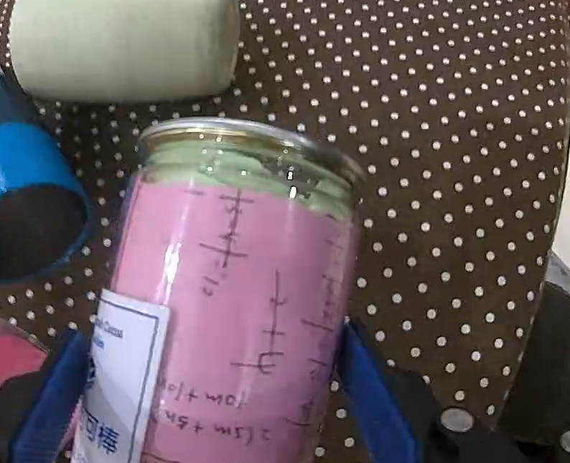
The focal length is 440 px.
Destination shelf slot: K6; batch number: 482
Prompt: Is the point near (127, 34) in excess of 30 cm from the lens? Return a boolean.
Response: false

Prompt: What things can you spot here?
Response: I can see a jar with a metal rim, a pale green cylinder, a blue open-ended object, part of something pink, a dotted cloth and blue gripper fingertips.

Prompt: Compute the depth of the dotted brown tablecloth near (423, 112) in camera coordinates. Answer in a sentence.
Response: The depth of the dotted brown tablecloth near (423, 112) is 21.5 cm.

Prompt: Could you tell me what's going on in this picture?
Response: A clear jar with a pink sheet covered in handwriting inside is held between two blue-tipped gripper fingers, above a polka-dot cloth with a few other objects on it.

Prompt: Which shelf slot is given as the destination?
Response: The destination shelf slot is K6.

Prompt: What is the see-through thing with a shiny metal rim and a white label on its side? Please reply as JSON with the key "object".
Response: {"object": "jar"}

